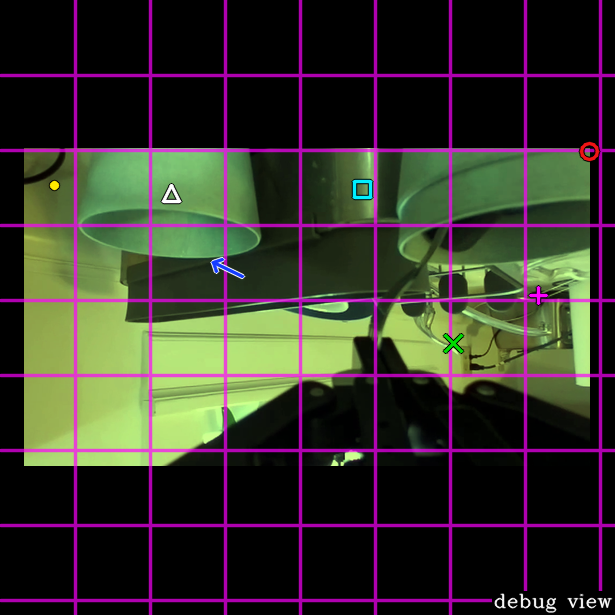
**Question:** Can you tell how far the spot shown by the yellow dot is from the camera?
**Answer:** 37.6 cm.

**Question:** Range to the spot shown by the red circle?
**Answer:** 11.5 cm.

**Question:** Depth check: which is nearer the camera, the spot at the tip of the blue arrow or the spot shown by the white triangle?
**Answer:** The spot shown by the white triangle.

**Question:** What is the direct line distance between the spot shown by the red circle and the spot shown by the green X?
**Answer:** 136.9 cm.

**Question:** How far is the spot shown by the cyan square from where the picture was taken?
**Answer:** 21.3 cm.

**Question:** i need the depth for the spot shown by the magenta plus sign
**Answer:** 123.6 cm.

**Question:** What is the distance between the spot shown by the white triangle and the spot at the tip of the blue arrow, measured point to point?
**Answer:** 12.4 cm.

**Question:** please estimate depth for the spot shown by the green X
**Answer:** 140.1 cm.

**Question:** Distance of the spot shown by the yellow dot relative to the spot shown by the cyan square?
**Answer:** 32.0 cm.

